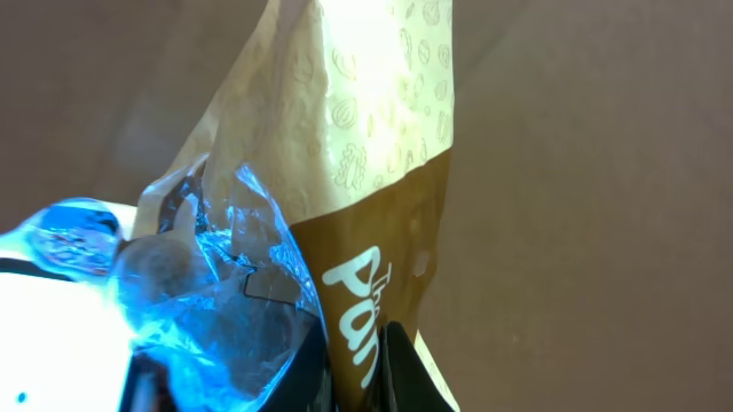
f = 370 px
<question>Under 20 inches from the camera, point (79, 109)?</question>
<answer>yes</answer>
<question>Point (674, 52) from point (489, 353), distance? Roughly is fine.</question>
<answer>10 inches</answer>
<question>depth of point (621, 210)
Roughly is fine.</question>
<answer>11 inches</answer>
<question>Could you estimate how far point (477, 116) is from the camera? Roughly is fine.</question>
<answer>9 inches</answer>
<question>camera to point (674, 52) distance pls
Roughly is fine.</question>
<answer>8 inches</answer>
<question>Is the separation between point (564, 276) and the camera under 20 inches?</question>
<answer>yes</answer>
